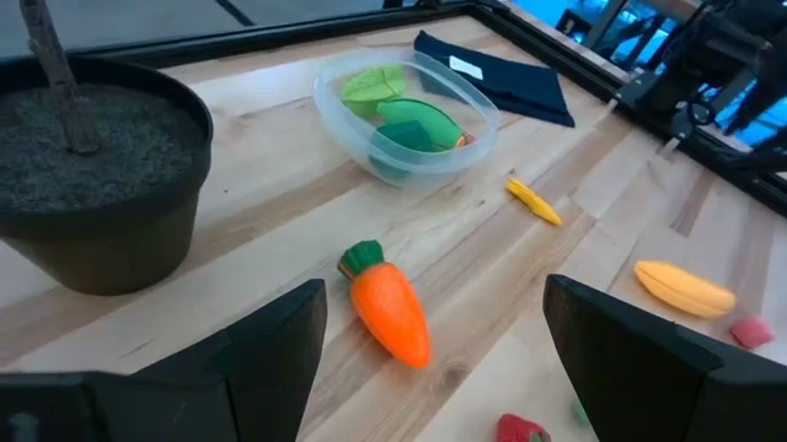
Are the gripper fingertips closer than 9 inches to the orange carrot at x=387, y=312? Yes.
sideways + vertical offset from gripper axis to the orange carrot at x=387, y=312 Left by 0.7 inches, then down by 3.3 inches.
